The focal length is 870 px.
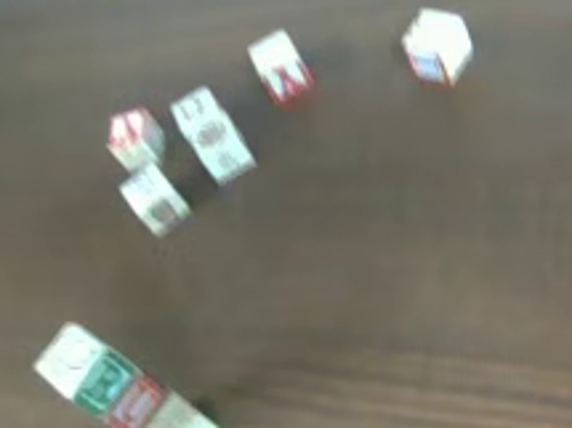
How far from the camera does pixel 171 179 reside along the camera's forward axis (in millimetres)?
628

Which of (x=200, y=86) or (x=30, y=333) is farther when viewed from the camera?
(x=200, y=86)

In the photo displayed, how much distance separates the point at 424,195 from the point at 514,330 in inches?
4.13

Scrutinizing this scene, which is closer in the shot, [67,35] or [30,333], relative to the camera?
[30,333]

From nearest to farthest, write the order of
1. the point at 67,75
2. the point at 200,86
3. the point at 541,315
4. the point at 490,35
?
the point at 541,315 → the point at 490,35 → the point at 200,86 → the point at 67,75

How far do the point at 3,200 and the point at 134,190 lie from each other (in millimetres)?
156

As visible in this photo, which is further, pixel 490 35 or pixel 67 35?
pixel 67 35

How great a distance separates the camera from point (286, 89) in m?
0.625

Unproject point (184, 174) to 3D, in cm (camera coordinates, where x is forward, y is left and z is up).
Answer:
(62.7, 7.5, 3.0)

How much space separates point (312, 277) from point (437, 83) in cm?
16.0

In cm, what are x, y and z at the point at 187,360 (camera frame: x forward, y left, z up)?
(53.9, 6.2, -9.0)

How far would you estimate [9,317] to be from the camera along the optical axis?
0.612 m

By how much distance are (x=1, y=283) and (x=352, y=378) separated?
0.939ft

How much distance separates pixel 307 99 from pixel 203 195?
102mm

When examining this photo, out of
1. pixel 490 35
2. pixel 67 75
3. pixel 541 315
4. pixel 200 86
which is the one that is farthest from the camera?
pixel 67 75

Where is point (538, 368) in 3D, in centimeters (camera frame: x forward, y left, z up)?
(46.3, -12.6, -7.7)

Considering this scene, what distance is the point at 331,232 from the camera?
555 mm

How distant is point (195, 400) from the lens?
0.523 meters

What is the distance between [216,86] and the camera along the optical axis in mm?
666

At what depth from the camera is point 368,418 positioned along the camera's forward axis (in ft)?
1.577

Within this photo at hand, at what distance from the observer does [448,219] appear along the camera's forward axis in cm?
53.0

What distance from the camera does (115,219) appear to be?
24.68 inches

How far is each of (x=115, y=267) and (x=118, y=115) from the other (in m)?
0.147
